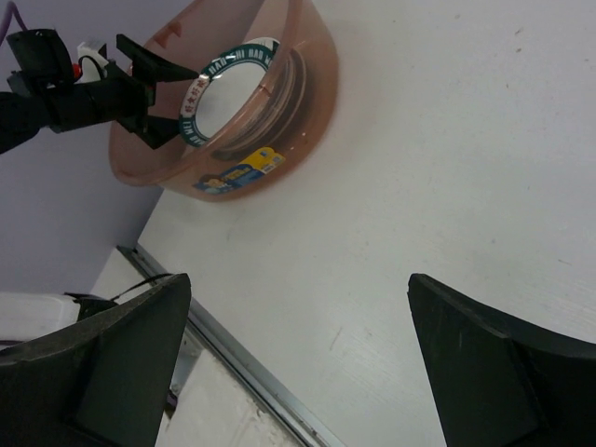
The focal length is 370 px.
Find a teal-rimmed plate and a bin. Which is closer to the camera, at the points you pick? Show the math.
Teal-rimmed plate: pixel (228, 88), depth: about 61.4 cm
Bin: pixel (298, 122), depth: about 50.2 cm
Comparison: 50.2 < 61.4
Closer to the camera: bin
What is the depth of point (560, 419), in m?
0.064
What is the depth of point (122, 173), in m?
0.561
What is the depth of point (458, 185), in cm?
40.8
